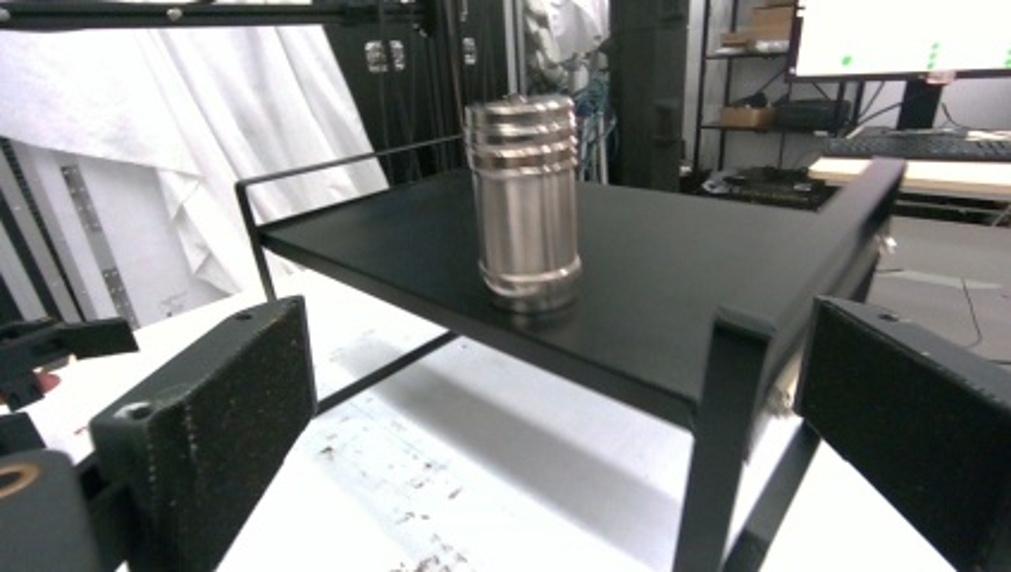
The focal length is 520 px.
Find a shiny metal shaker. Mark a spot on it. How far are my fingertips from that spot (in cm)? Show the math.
Where the fingertips would meet: pixel (546, 315), depth ≈ 11.2 cm
Shiny metal shaker: pixel (520, 127), depth ≈ 17.9 cm
Forward = object depth - fingertip depth = 17.9 - 11.2 = 6.7 cm
Right of the fingertips ≈ -0.3 cm
Down from the fingertips ≈ -6.1 cm
Distance = √(forward² + right² + down²) = √(6.7² + (-0.3)² + (-6.1)²) = 9.1 cm
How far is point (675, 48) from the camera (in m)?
2.20
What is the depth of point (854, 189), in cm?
21.8
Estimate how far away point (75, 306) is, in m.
1.61
